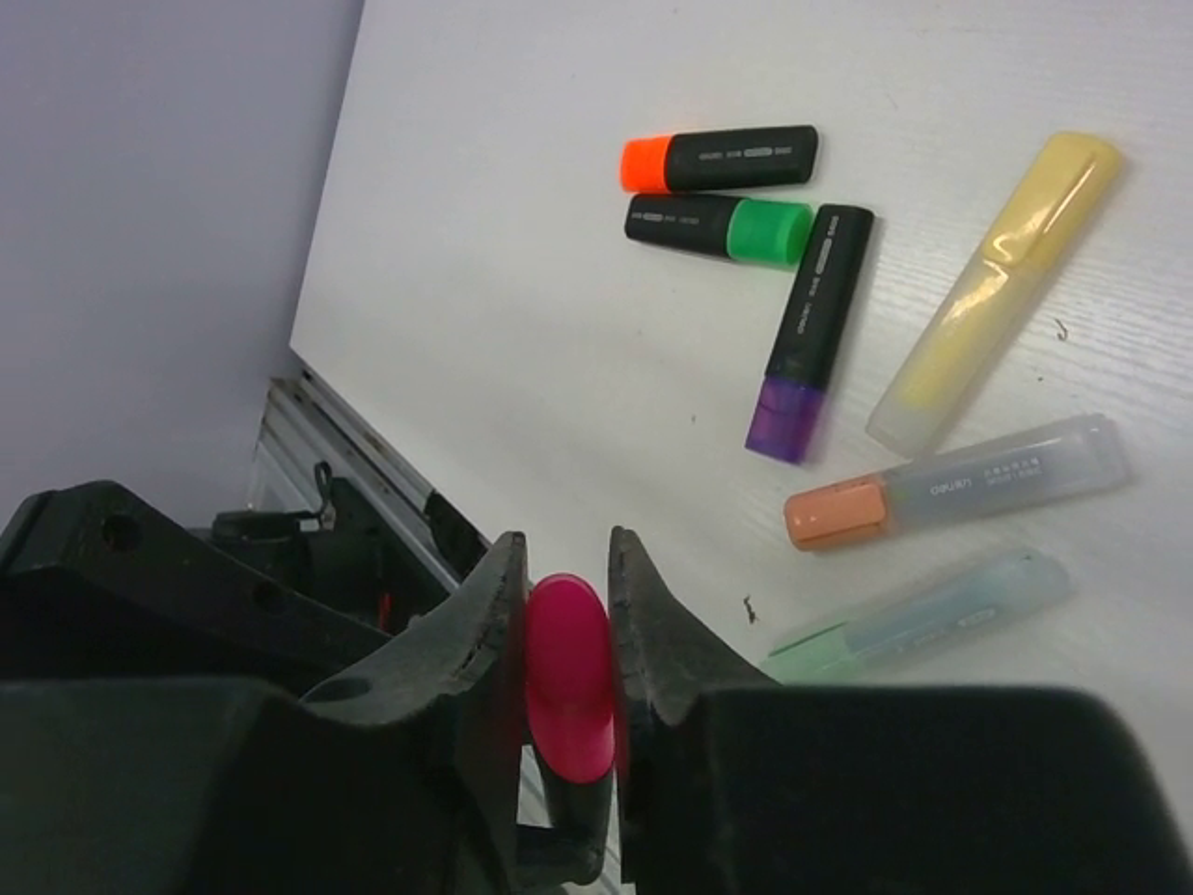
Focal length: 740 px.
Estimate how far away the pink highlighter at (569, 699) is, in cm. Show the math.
Actual span ≈ 3.9 cm
Endpoints: (565, 574), (572, 781)
Span in pixels = √((572 - 565)² + (781 - 574)²) = 207 px
Distance from the camera = focal length × actual span / span in pixels = 740 × 3.9 / 207 = 13.9 cm
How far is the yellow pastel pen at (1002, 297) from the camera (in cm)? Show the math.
Actual span ≈ 2.6 cm
Endpoints: (961, 272), (1028, 314)
Span in pixels = √((1028 - 961)² + (314 - 272)²) = 79 px
Distance from the camera = focal length × actual span / span in pixels = 740 × 2.6 / 79 = 24.4 cm
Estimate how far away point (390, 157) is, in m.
0.592
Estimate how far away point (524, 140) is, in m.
0.460
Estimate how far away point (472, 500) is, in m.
0.487
